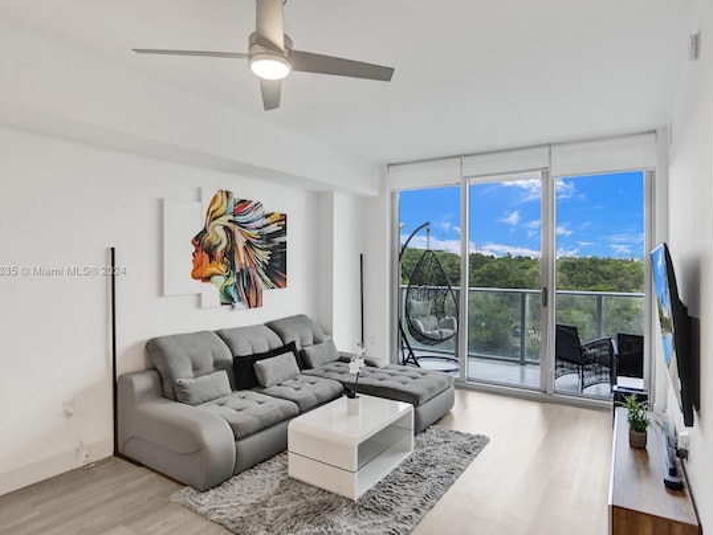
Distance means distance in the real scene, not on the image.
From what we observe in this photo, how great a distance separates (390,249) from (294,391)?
2536 millimetres

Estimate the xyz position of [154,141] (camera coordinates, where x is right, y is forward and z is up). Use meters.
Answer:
(-1.41, 3.13, 0.89)

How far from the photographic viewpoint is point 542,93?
3148 millimetres

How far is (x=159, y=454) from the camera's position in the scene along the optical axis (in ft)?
9.93

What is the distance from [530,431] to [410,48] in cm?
319

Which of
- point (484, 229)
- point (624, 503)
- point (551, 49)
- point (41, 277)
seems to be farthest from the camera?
point (484, 229)

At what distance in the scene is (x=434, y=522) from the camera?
7.88 ft

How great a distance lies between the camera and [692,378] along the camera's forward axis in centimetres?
194

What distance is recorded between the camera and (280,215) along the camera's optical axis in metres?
4.79

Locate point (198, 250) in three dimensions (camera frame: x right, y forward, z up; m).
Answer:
(-1.40, 3.95, 0.15)

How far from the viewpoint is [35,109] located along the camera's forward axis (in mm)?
2548

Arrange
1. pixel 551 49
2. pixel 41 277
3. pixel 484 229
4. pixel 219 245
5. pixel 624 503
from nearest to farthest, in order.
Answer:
pixel 624 503 < pixel 551 49 < pixel 41 277 < pixel 219 245 < pixel 484 229

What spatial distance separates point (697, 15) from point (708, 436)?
1963 mm

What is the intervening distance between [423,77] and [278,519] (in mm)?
2895

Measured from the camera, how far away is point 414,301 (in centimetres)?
553

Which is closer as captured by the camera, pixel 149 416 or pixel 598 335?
pixel 149 416

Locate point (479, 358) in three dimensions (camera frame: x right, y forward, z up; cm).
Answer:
(147, 508, -108)

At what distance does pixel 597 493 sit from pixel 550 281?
234 centimetres

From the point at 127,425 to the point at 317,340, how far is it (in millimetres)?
2033

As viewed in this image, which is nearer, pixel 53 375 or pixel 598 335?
pixel 53 375

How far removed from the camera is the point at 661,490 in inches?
82.7

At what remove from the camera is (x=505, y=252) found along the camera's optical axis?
16.0 ft

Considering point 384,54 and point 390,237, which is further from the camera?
point 390,237
